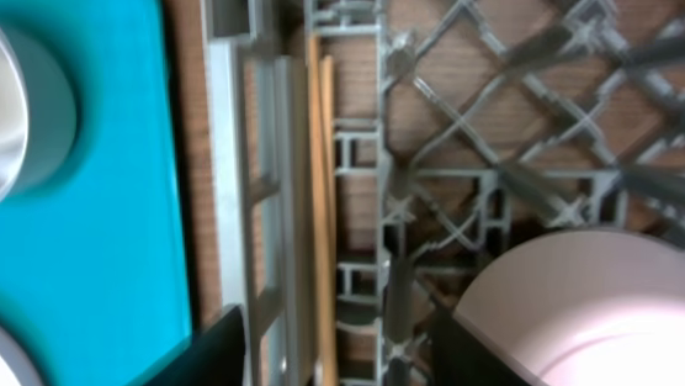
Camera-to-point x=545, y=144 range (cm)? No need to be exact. 20 centimeters
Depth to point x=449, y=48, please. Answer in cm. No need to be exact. 20 centimeters
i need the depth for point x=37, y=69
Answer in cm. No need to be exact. 21 centimeters
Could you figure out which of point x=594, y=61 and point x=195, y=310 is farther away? point x=195, y=310
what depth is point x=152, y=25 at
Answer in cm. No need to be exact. 22 centimeters
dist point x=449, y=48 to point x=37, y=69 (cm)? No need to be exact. 22 centimeters
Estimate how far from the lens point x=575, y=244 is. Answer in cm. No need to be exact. 16 centimeters
